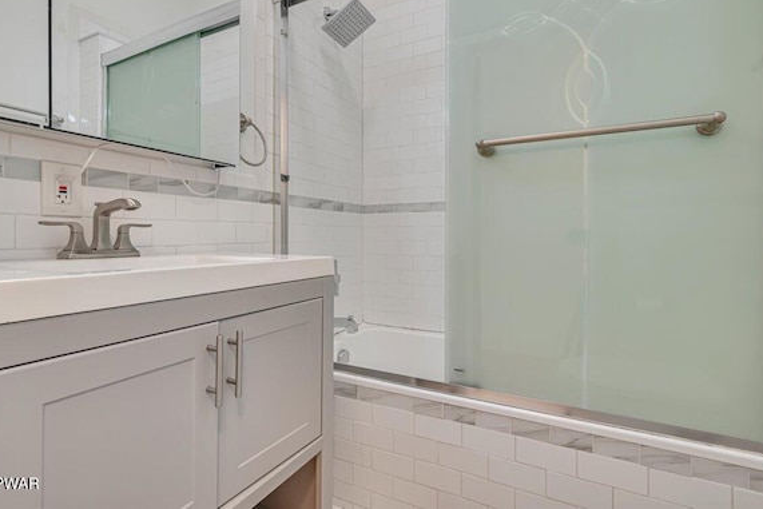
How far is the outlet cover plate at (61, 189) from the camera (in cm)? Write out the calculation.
Edge pixels: (61, 163), (61, 216)
True span ≈ 13.6 cm
Apparent span = 216 - 163 = 53 px
Focal length ≈ 440 px
Distance = focal length * true span / apparent span = 440 * 13.6 / 53 = 112.9 cm
